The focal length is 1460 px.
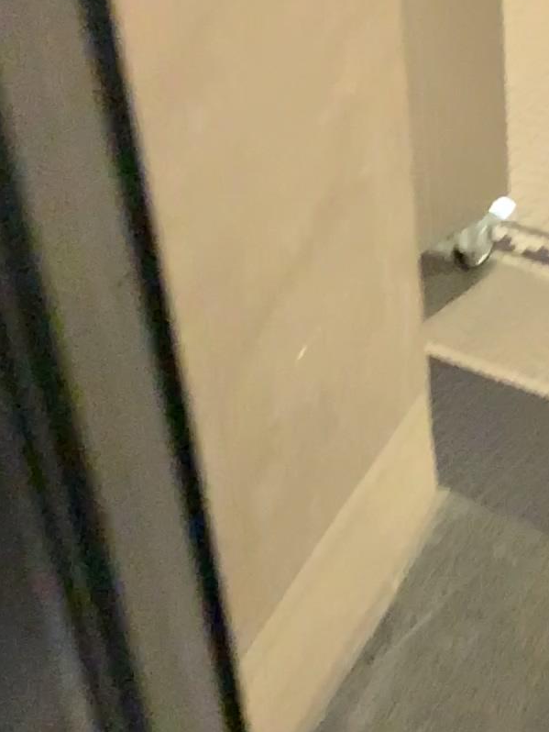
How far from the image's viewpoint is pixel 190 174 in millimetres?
1240

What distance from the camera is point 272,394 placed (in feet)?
4.73

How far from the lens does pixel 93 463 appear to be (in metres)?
1.02

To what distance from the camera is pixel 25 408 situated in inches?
36.1

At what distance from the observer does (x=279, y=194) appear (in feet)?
4.56

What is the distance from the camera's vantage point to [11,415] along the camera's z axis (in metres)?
0.91

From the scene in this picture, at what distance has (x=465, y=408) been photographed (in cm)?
209

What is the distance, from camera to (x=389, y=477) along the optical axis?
182cm
